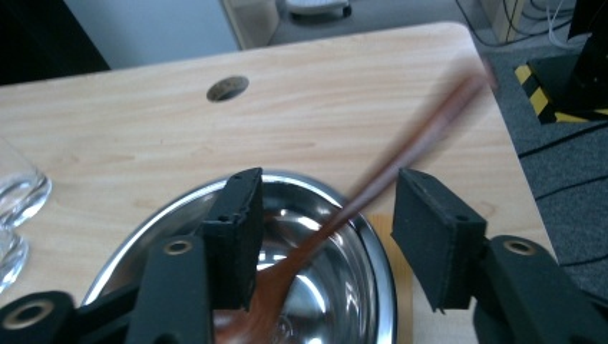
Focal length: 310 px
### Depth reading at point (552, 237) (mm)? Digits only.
745

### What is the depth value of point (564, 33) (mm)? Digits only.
1239

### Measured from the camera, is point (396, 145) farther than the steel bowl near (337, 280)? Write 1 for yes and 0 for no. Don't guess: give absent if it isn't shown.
1

